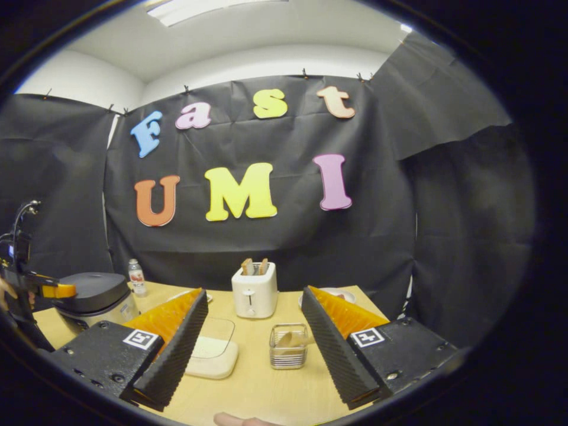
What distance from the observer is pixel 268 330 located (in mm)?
452

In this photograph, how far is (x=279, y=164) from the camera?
36.01 inches

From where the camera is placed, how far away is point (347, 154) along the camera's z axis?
88.5 cm

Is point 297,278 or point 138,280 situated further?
point 297,278

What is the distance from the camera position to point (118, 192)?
826 mm

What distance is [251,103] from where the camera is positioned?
3.085 feet

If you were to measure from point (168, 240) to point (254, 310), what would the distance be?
63.4cm

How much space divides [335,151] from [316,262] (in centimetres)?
62.8

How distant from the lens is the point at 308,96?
0.939 meters

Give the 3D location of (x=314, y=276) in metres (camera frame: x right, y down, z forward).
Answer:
(0.157, 0.347, 0.872)

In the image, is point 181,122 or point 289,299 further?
point 181,122

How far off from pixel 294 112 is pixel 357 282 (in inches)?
42.50

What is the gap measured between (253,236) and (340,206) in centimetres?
44.1

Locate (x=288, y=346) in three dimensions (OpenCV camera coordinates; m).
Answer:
(0.023, 0.293, 0.285)

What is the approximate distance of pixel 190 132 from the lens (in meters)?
0.917

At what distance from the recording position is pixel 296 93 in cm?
94.3

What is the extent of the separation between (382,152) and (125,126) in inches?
66.48

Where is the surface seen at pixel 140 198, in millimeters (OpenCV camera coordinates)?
(-798, -101, 842)

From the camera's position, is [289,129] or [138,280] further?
[289,129]

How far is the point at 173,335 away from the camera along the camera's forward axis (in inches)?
2.56

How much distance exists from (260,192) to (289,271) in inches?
17.77
